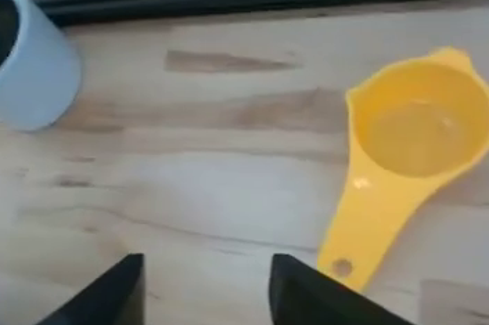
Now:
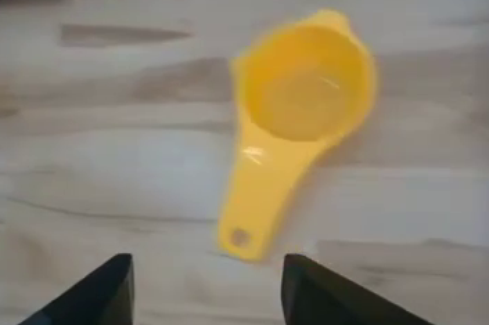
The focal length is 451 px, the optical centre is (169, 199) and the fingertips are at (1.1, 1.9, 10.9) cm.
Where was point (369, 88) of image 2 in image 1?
out of view
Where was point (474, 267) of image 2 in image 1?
out of view
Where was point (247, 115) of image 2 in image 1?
[358, 147]
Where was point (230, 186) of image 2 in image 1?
[338, 215]
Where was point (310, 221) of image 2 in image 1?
[418, 259]
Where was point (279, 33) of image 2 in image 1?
[397, 69]
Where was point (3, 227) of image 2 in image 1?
[99, 237]
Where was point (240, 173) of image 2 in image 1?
[348, 204]
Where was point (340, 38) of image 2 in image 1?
[460, 76]
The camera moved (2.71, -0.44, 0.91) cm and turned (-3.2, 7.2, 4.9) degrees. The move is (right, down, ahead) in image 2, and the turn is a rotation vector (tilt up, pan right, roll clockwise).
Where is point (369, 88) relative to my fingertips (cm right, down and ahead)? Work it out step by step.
Match in image 1: out of view, so can't triangulate
Estimated depth ≈ 23.4 cm
Right of the camera = (x - centre x) · depth / focal length = (369 - 169) · 23.4 / 451 = 10.4 cm
Down from the camera = (y - centre y) · depth / focal length = (88 - 199) · 23.4 / 451 = -5.8 cm
From the fingertips = (right, down, depth) - fingertips = (10.4, -5.8, 23.4) - (1.1, 1.9, 10.9) = (9.3, -7.7, 12.5) cm
Between the fingers? no
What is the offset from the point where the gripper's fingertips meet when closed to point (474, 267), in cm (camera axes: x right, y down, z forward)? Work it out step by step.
Match in image 1: out of view, so can't triangulate
Estimated depth ≈ 23.9 cm
Right of the camera = (x - centre x) · depth / focal length = (474 - 169) · 23.9 / 451 = 16.2 cm
Down from the camera = (y - centre y) · depth / focal length = (267 - 199) · 23.9 / 451 = 3.6 cm
From the fingertips = (right, down, depth) - fingertips = (16.2, 3.6, 23.9) - (1.1, 1.9, 10.9) = (15.1, 1.7, 13.0) cm
Between the fingers? no
